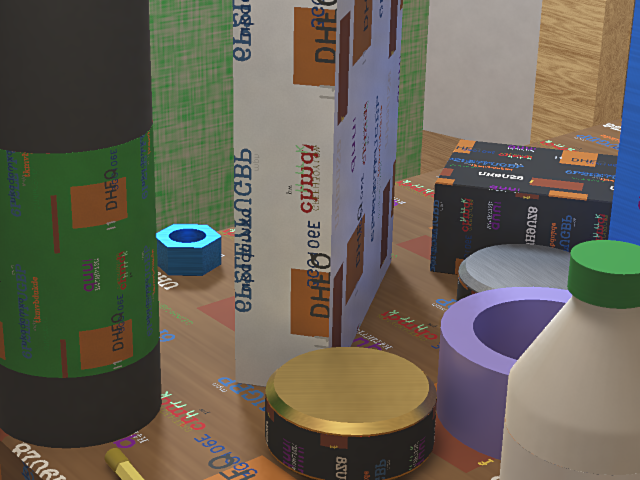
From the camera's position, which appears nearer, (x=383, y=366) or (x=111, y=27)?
(x=111, y=27)

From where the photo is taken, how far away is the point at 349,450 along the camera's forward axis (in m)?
0.602

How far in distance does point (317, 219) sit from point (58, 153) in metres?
0.142

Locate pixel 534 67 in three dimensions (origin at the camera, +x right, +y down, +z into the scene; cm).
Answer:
(62.6, -50.3, 374.7)

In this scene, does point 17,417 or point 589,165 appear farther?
point 589,165

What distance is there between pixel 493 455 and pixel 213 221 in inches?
26.90

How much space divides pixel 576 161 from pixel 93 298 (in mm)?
387

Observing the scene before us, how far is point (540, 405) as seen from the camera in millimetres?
450

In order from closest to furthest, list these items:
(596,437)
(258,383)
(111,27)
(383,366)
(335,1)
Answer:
(596,437), (111,27), (335,1), (383,366), (258,383)

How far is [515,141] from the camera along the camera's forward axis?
3.861m

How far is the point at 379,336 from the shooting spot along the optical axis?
2.494 ft

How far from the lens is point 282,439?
618 millimetres

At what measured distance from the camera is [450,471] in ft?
2.061

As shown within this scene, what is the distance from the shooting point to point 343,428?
0.600m

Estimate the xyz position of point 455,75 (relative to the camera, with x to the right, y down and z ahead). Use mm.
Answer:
(413, -502, 3920)

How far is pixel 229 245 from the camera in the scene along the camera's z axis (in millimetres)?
883

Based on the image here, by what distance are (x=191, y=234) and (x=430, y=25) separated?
3.159 meters
